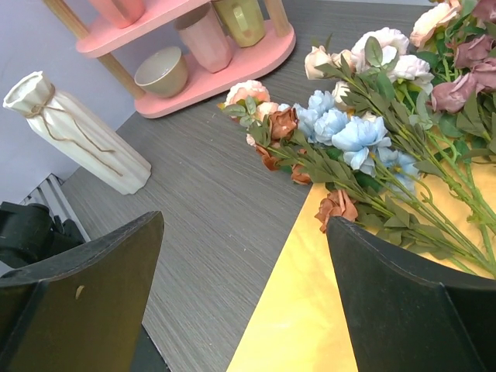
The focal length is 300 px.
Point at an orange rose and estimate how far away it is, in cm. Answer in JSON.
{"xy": [338, 204], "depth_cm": 33.6}
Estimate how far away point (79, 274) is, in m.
0.077
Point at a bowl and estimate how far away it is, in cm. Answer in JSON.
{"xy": [167, 75], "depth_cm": 59.1}
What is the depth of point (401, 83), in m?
0.413
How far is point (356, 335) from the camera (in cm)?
10.9
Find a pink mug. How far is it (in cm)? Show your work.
Pixel: (198, 27)
Endpoints: (189, 48), (222, 32)
Size in the image = sqrt((222 - 189)**2 + (48 - 32)**2) = 37 px
True size ~ 7.1 cm
Depth = focal length * true size / size in the image = 300 * 7.1 / 37 = 57.6 cm
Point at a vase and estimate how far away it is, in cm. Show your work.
Pixel: (56, 115)
Endpoints: (64, 153), (95, 116)
Size in the image = sqrt((95 - 64)**2 + (153 - 116)**2) = 48 px
True size ~ 7.5 cm
Depth = focal length * true size / size in the image = 300 * 7.5 / 48 = 46.9 cm
